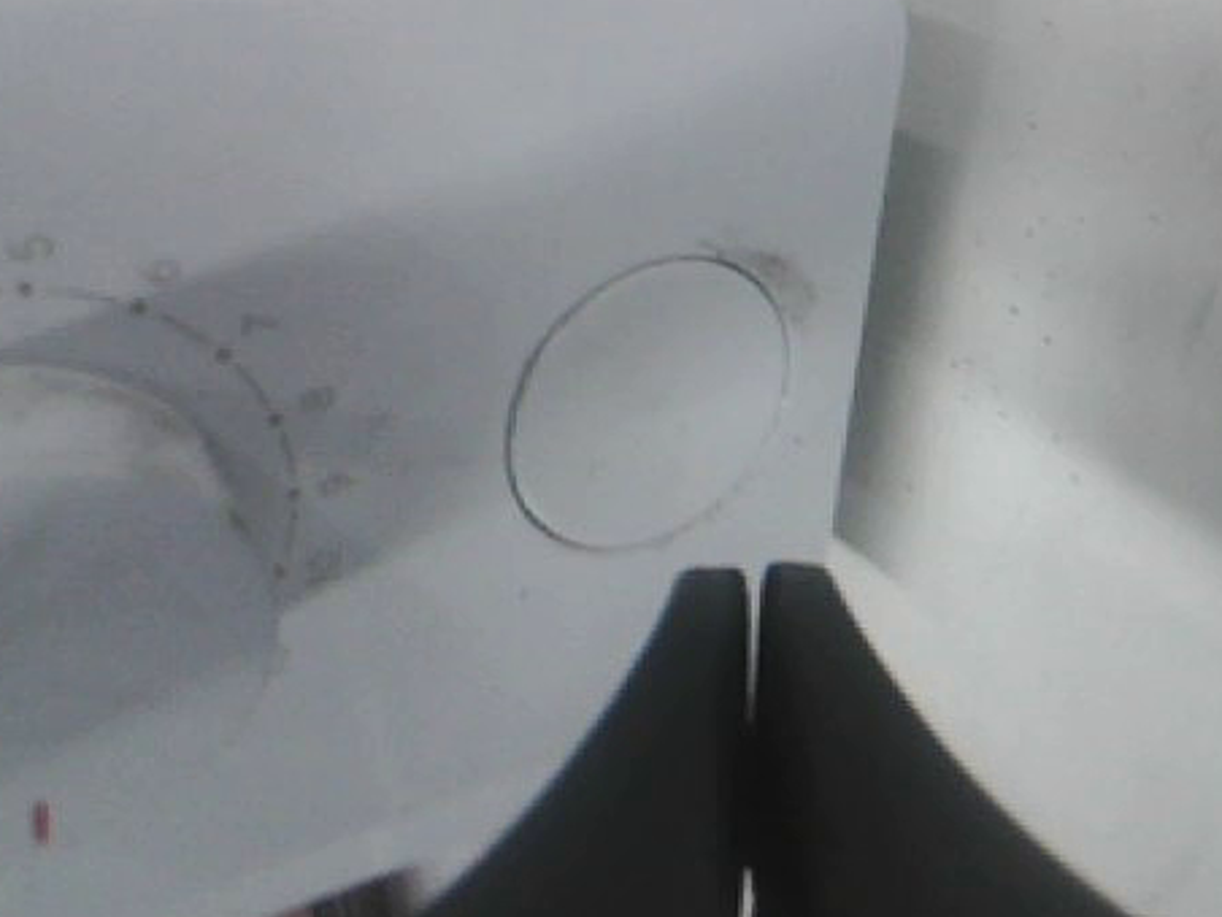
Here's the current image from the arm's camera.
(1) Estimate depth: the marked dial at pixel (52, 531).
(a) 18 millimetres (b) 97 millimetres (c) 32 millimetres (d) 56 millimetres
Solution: b
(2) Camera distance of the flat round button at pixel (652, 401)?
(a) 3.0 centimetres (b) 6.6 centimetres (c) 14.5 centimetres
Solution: c
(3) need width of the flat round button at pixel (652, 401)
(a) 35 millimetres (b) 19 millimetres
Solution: a
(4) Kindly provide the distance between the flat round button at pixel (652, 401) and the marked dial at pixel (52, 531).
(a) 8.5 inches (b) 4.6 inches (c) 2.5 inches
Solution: c
